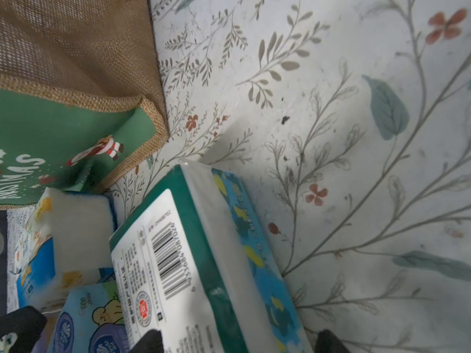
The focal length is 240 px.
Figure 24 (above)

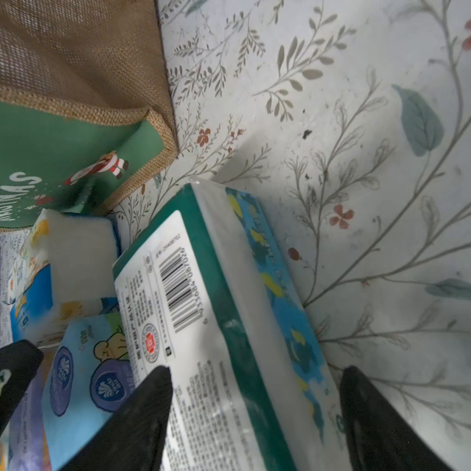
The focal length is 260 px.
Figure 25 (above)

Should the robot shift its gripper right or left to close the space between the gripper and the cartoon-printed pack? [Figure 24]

left

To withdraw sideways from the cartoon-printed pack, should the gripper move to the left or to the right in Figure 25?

right

